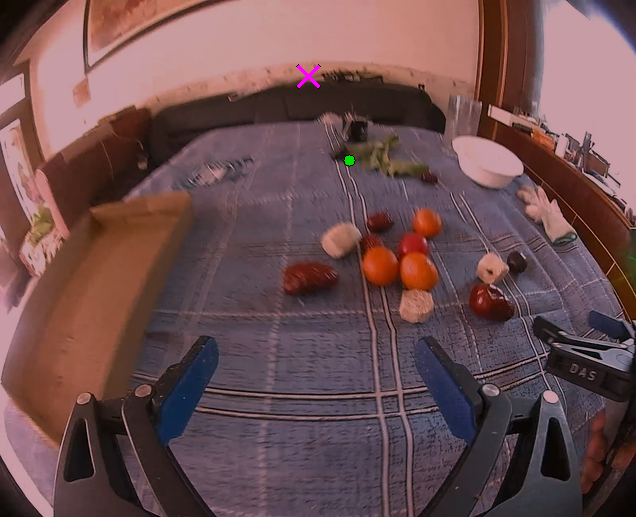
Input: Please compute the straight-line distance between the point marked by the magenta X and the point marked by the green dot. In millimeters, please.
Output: About 1236 mm.
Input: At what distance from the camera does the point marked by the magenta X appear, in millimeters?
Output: About 1156 mm.
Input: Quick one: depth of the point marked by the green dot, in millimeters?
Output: About 404 mm.
